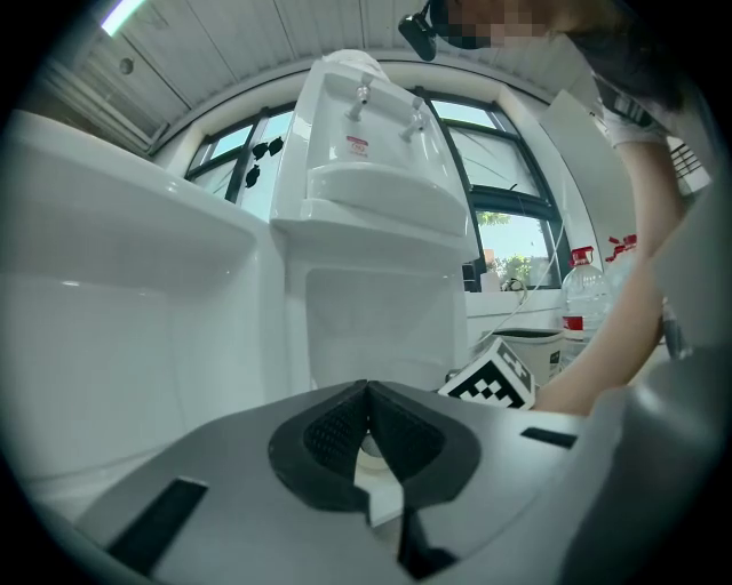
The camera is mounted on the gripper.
The spot at x=281, y=209 sits 132 mm from the camera.
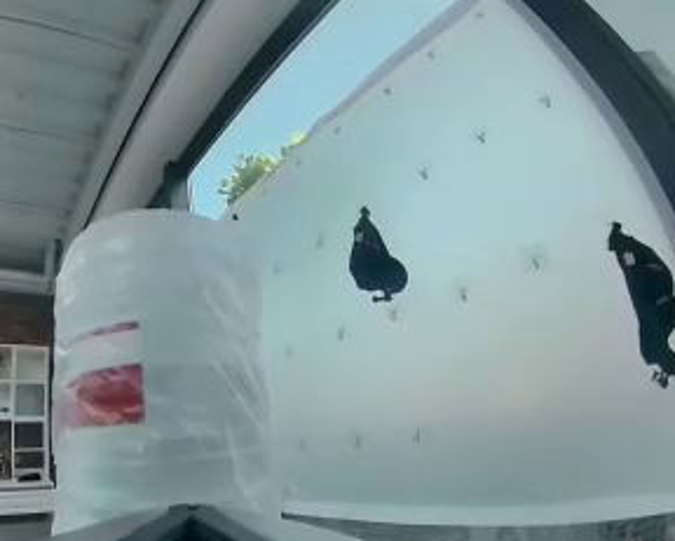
The spot at x=397, y=434 sits 884 mm from the camera.
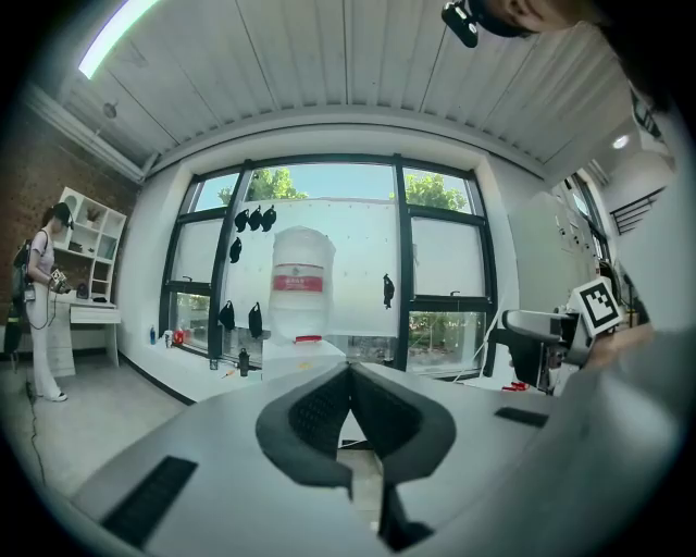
The spot at x=492, y=334 sits 1204 mm from the camera.
